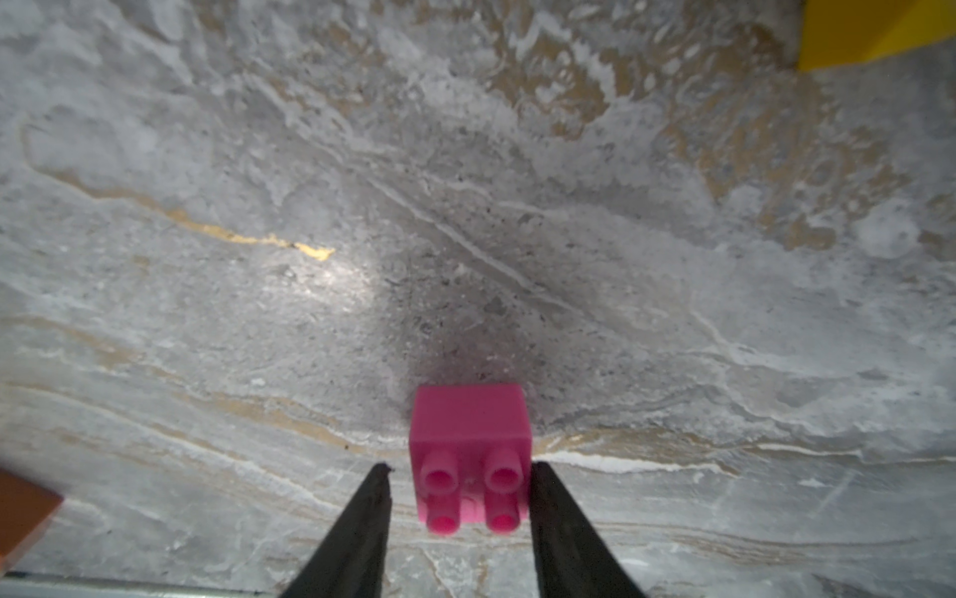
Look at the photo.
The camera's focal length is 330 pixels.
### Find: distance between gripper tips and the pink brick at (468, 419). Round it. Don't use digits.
two centimetres

